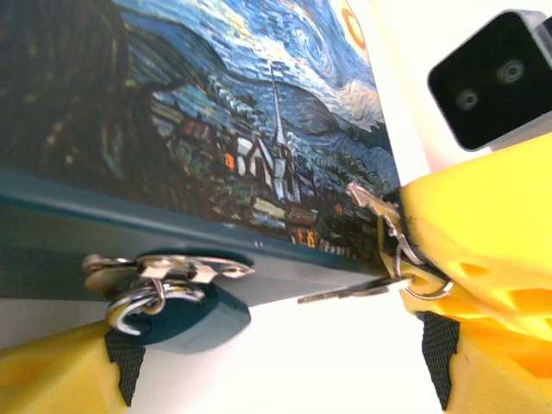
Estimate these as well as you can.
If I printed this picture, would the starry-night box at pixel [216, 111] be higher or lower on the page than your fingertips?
Higher.
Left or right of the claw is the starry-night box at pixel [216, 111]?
Left.
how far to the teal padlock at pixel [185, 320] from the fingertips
Roughly 3.1 centimeters.
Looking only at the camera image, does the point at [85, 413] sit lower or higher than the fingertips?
Lower.
